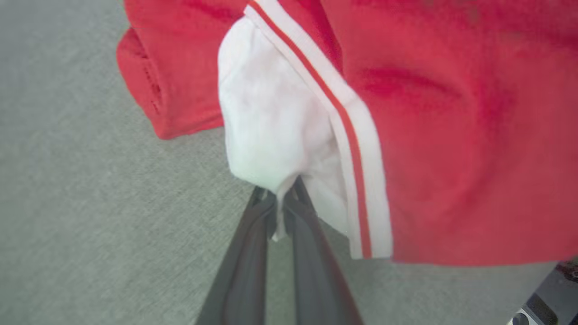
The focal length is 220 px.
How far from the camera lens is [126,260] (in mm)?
124

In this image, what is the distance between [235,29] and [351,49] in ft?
0.212

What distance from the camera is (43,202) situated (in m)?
0.133

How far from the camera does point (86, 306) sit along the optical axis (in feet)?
0.398

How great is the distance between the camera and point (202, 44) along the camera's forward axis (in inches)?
4.81

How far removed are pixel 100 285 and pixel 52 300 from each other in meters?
0.036

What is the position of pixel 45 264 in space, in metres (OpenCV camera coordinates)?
(-0.149, 0.068, 0.126)

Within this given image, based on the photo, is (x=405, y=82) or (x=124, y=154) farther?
(x=124, y=154)

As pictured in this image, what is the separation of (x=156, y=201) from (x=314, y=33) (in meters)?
0.132

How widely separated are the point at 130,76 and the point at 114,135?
4.2cm

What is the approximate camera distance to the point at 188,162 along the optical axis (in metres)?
0.131

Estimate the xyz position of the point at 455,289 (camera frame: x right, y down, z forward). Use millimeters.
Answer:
(101, 80, 126)

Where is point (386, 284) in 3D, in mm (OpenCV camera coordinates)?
(58, 75, 125)

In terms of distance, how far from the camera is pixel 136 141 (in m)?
0.135

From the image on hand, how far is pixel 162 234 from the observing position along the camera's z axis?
12.6cm

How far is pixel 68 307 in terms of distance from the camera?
121mm

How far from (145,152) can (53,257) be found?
0.285 ft

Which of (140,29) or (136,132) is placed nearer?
(140,29)

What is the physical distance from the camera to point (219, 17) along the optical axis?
12.4 cm

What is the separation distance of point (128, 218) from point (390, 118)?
158mm
